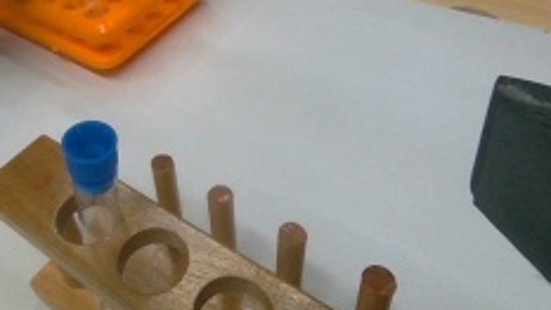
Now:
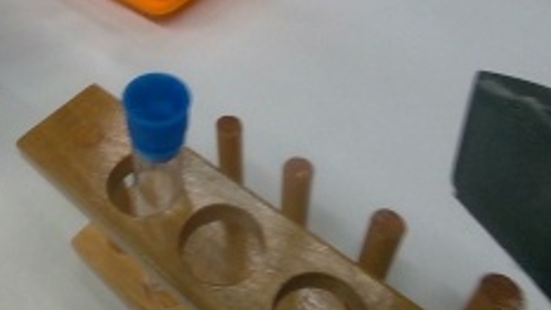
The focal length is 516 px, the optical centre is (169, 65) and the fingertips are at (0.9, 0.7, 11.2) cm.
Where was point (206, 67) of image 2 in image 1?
[148, 114]
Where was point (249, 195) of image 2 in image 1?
[176, 218]
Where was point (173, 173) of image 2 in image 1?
[111, 205]
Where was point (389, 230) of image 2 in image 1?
[294, 239]
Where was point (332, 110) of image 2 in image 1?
[260, 144]
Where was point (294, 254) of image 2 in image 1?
[211, 263]
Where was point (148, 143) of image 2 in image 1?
[85, 178]
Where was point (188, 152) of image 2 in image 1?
[122, 185]
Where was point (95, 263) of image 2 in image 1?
[53, 300]
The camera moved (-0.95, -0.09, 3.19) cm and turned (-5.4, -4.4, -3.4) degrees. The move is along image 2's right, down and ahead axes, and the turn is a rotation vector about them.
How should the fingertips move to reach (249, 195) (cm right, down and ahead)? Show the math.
In image 1: (176, 218)
Lens distortion: small
With the camera's turn undone = (176, 218) rotated by (5.4, 4.4, 3.4) degrees = (208, 168)
Parallax in x = 208 - 249 = -41 px
Pixels from centre = 208 - 169 = 39 px
Depth = (focal length × move right - pixels from centre × move ahead) / parallax = (516 × (-0.95) - 39 × 3.19) / (-41) = (-490.2 - 124.41) / (-41) = -614.61 / (-41) = 15.0 cm
Right of the camera = (x - centre x) × depth / focal length = (249 - 169) × 15.0 / 516 = 2.3 cm
Down from the camera = (y - centre y) × depth / focal length = (195 - 65) × 15.0 / 516 = 3.8 cm
Offset = (right, down, depth) - fingertips = (2.3, 3.8, 15.0) - (0.9, 0.7, 11.2) = (1.4, 3.1, 3.8) cm
Is that point where the fingertips would close? no
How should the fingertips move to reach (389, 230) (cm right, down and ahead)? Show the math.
In image 1: (294, 239)
Lens distortion: small
With the camera's turn undone = (294, 239) rotated by (5.4, 4.4, 3.4) degrees = (324, 198)
Parallax in x = 324 - 389 = -65 px
Pixels from centre = 324 - 169 = 155 px
Depth = (focal length × move right - pixels from centre × move ahead) / parallax = (516 × (-0.95) - 155 × 3.19) / (-65) = (-490.2 - 494.45) / (-65) = -984.65 / (-65) = 15.1 cm
Right of the camera = (x - centre x) × depth / focal length = (389 - 169) × 15.1 / 516 = 6.4 cm
Down from the camera = (y - centre y) × depth / focal length = (230 - 65) × 15.1 / 516 = 4.8 cm
Offset = (right, down, depth) - fingertips = (6.4, 4.8, 15.1) - (0.9, 0.7, 11.2) = (5.5, 4.1, 3.9) cm
Is that point where the fingertips would close? no
